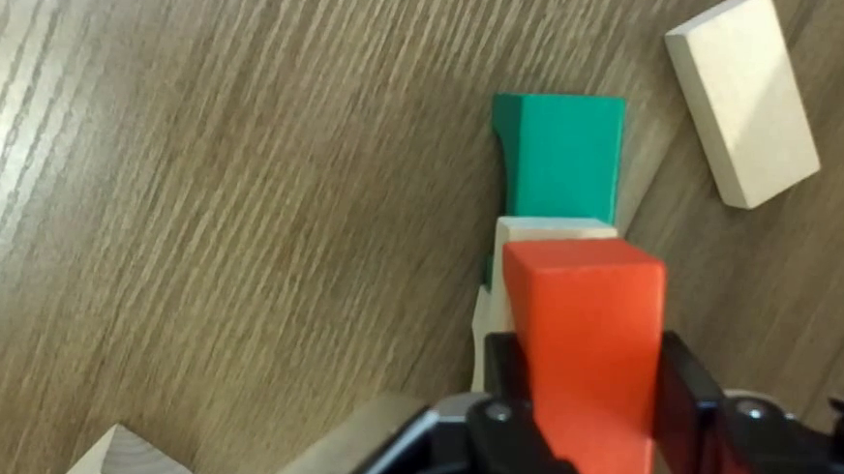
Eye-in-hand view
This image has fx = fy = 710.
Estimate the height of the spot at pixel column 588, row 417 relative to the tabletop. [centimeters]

Approx. 7.9 cm

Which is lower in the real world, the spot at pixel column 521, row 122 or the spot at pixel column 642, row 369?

The spot at pixel column 521, row 122

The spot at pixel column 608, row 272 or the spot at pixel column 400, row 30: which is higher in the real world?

The spot at pixel column 608, row 272

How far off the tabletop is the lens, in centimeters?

Approx. 21.4 cm

